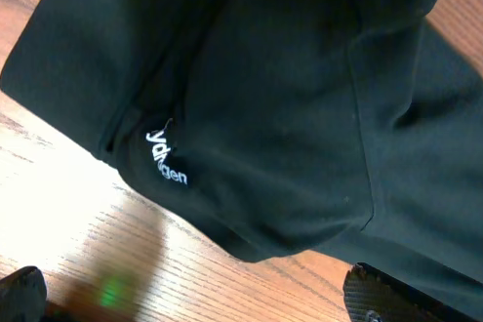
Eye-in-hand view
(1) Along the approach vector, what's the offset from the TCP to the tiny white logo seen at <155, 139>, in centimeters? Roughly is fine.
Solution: 11 centimeters
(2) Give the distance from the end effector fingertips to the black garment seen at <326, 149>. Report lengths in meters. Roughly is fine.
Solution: 0.14 meters
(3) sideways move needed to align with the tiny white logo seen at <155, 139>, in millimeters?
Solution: left: 24 millimeters
